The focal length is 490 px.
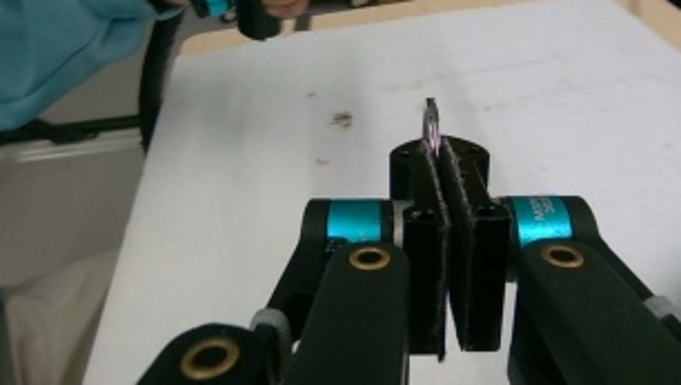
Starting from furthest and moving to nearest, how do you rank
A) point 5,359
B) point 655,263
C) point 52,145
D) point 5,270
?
point 52,145 > point 5,270 > point 5,359 > point 655,263

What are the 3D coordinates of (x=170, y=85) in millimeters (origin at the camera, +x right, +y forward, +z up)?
(-176, 515, 112)

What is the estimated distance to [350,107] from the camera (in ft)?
1.45

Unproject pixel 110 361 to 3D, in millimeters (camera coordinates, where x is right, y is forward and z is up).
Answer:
(-131, 295, -96)

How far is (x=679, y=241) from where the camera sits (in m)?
0.29

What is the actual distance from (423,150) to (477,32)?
45.2cm

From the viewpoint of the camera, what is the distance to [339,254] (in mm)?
73

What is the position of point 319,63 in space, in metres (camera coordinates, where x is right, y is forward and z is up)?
(-0.021, 0.505, 0.136)

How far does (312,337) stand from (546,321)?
0.101 feet

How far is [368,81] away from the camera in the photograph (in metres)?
0.47

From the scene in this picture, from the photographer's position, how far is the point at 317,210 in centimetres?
9.2

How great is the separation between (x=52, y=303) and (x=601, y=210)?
50.1cm

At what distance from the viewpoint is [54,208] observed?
1.52 metres

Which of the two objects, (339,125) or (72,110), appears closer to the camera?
(339,125)

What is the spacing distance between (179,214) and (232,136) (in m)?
0.09

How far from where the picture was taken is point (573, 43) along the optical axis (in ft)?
1.56

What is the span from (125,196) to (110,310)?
1.29m

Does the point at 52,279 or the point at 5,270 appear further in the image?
the point at 5,270

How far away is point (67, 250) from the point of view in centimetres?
138.7

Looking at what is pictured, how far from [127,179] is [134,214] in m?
1.29

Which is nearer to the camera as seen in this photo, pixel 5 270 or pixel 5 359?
pixel 5 359

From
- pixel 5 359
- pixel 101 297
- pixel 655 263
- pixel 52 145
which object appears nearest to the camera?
pixel 655 263

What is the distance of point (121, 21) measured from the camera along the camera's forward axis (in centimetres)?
37.1
